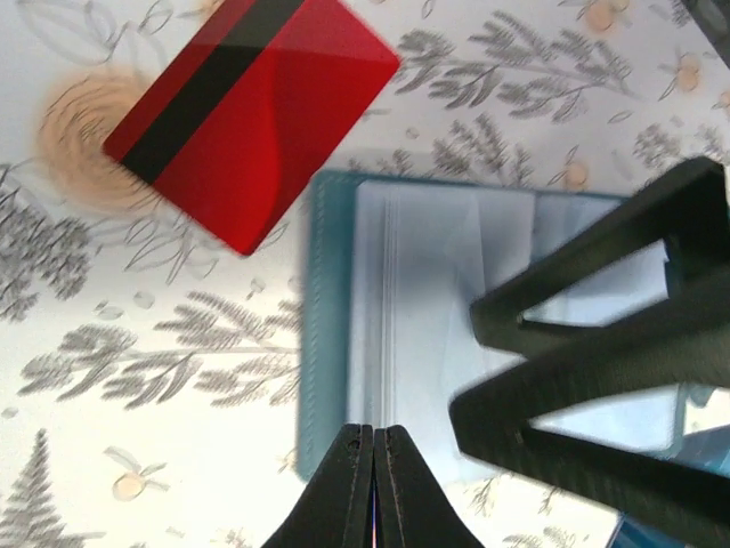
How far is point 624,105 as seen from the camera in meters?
0.192

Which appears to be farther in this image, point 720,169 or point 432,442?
point 432,442

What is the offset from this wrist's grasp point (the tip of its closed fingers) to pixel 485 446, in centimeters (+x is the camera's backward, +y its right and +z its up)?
(-1.3, 2.4, -0.4)

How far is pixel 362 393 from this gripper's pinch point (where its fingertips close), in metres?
0.070

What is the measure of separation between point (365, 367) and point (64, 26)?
13.4cm

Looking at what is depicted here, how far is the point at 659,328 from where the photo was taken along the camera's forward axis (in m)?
0.081

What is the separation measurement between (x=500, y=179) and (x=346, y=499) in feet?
0.467

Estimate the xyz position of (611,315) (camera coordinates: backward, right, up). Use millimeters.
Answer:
(-195, 98, -17)

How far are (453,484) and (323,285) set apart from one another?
0.294ft

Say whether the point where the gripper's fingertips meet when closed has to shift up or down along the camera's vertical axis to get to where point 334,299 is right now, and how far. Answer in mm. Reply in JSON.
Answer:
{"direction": "up", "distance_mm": 26}

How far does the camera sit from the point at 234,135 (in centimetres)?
15.4

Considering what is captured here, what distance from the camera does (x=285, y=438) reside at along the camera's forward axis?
16.5cm

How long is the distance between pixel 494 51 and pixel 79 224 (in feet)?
0.489

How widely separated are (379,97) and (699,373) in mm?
125

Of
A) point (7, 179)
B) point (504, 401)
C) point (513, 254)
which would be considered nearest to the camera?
point (504, 401)

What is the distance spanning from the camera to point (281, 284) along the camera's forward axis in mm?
161

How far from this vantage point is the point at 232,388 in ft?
0.522

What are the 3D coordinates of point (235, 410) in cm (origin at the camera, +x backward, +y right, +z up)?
(-16.0, -4.2, -4.4)

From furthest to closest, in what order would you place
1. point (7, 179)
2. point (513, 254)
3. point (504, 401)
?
point (513, 254) → point (7, 179) → point (504, 401)

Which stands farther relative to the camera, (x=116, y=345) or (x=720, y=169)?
(x=116, y=345)

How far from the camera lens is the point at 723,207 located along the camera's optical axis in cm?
12.4

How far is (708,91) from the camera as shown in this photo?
0.665ft

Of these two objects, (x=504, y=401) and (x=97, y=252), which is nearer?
(x=504, y=401)

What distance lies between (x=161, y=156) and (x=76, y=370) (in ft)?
0.225

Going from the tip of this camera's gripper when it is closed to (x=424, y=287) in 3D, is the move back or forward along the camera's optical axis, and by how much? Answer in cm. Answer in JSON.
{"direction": "forward", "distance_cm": 6.0}

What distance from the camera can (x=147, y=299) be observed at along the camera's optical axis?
15.1cm

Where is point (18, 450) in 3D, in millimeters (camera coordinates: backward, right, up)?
(-144, -102, -52)
